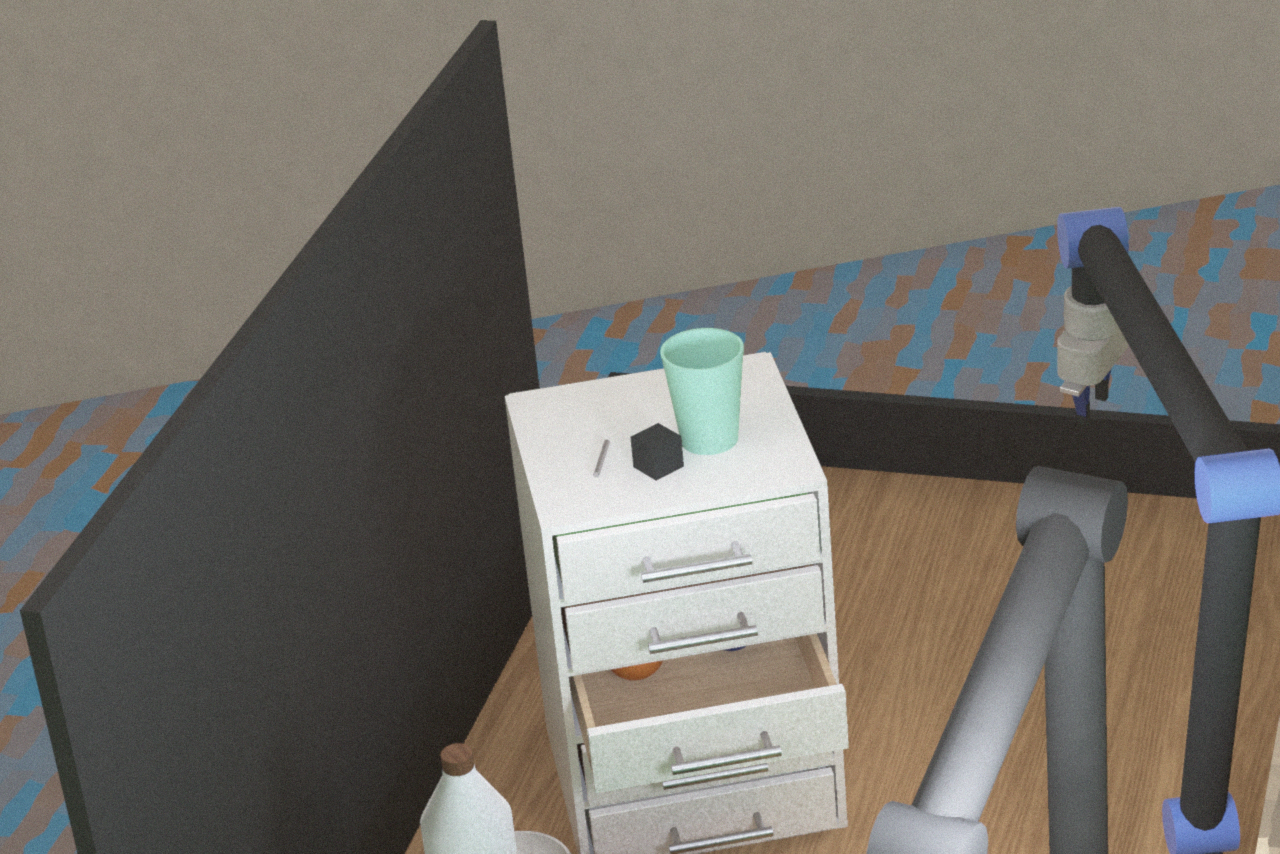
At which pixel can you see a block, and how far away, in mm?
(657, 451), 2907 mm

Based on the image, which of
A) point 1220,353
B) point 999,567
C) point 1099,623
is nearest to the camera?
point 1099,623

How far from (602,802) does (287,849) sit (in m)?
0.35

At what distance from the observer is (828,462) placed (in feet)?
12.20

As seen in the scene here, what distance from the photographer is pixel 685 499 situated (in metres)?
2.89

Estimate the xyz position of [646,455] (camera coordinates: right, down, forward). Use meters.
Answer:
(0.006, 0.028, 2.917)

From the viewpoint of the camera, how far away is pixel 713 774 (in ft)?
9.84

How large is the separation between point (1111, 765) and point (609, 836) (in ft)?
1.82

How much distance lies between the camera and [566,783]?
3.12 m

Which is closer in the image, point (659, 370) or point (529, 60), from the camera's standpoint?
point (659, 370)

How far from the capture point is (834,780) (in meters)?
3.10

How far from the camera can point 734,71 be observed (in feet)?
18.94

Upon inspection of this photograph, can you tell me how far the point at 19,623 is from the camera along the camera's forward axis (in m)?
5.18

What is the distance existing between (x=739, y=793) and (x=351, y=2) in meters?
2.81

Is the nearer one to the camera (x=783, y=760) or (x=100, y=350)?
(x=783, y=760)

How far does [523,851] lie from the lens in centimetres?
309.1

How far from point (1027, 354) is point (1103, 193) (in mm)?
582

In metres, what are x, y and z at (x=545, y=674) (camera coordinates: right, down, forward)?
(-0.102, 0.266, 3.173)
